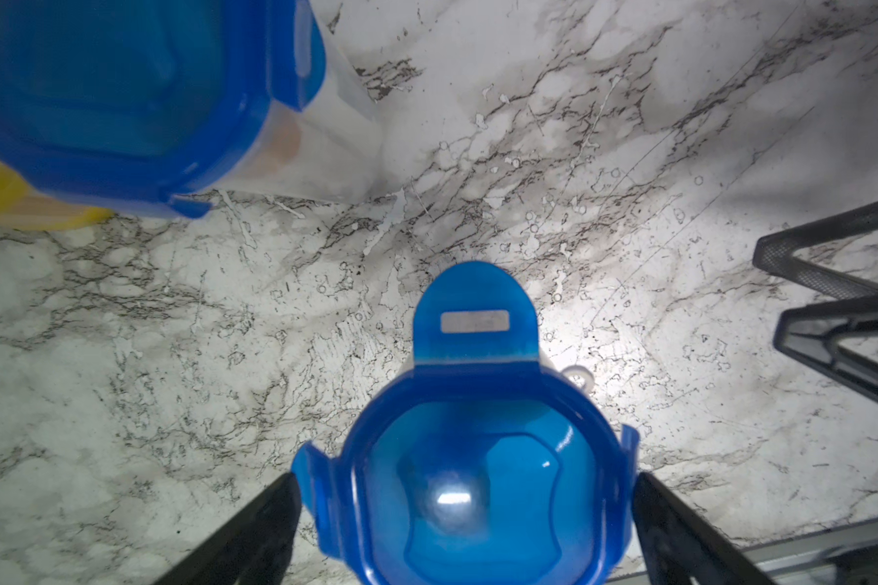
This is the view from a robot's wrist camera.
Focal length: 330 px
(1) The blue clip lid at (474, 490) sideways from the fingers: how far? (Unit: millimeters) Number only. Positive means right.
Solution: 4
